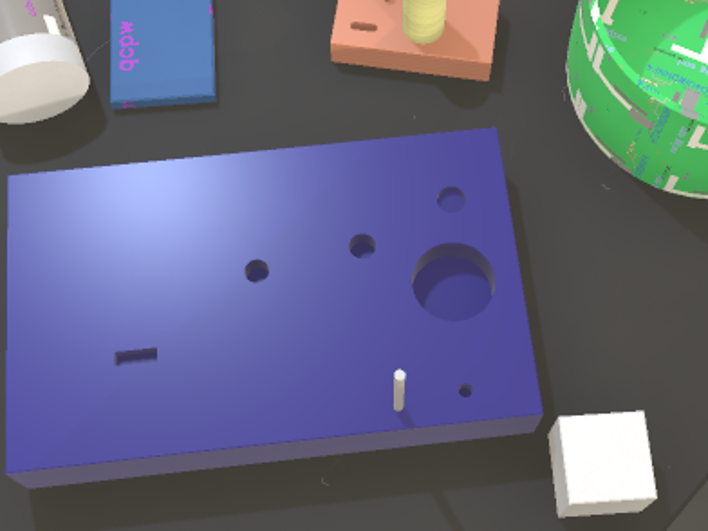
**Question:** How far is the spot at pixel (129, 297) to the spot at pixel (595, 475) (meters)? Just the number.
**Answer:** 0.203

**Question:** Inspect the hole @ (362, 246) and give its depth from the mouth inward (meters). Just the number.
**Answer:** 0.010

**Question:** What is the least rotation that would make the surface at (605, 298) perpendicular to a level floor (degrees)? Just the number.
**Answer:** 90

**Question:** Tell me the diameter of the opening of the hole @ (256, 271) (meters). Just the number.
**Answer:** 0.010

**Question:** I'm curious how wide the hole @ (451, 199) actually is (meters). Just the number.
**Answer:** 0.012

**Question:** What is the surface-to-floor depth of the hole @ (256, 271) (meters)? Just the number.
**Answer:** 0.011

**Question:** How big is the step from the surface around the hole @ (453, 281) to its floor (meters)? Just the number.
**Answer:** 0.017

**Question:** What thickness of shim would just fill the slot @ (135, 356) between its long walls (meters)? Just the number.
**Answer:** 0.006

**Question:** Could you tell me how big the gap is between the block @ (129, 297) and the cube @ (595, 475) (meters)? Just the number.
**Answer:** 0.006

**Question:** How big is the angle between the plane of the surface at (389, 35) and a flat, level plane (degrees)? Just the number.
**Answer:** 0

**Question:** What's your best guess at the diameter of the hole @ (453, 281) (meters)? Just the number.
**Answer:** 0.035

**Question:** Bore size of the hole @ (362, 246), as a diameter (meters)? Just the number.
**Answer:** 0.011

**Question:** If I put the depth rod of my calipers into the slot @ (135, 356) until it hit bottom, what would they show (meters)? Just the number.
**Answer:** 0.006

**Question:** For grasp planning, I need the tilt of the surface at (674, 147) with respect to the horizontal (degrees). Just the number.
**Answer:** 89

